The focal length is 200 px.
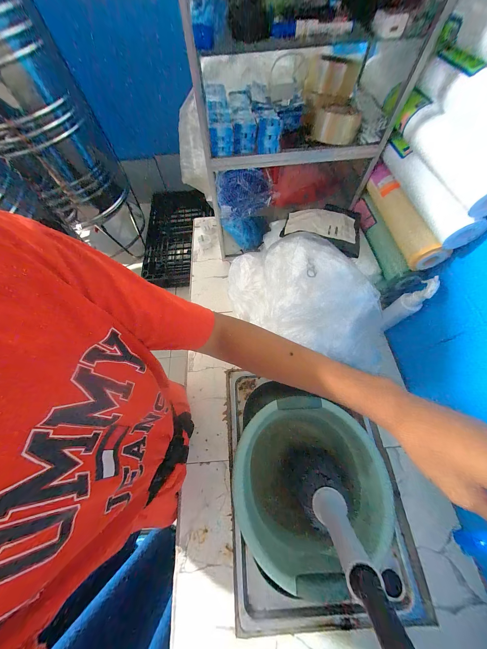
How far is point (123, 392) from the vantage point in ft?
0.829

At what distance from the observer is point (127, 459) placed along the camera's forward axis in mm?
279

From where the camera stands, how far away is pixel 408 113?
43.5 centimetres

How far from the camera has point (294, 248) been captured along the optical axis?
0.442 metres

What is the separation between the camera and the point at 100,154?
166.6 centimetres

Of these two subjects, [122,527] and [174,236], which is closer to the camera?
[122,527]

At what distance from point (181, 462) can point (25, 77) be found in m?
1.743

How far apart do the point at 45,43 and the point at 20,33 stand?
10.3 centimetres

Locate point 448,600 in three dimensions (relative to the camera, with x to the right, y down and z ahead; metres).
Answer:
(0.400, 0.538, 0.400)

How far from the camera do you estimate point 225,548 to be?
0.441 meters

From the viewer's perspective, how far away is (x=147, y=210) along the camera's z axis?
2063 mm

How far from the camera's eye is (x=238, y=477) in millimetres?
494

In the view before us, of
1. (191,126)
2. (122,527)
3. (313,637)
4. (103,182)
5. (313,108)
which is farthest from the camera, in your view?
(103,182)

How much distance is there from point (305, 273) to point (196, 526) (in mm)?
599

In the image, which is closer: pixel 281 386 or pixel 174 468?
pixel 174 468

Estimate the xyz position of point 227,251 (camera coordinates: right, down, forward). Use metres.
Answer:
(-0.066, -0.307, 0.855)

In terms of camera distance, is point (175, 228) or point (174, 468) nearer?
point (174, 468)

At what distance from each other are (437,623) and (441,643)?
0.024 metres

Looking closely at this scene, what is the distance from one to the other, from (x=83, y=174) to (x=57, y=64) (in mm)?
475

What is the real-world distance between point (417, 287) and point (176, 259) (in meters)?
1.728

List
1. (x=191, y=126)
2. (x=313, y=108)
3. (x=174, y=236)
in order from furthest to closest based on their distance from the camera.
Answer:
1. (x=174, y=236)
2. (x=191, y=126)
3. (x=313, y=108)

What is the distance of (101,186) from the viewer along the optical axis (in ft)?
4.675

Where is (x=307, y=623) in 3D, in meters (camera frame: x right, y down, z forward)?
(0.125, 0.582, 0.398)
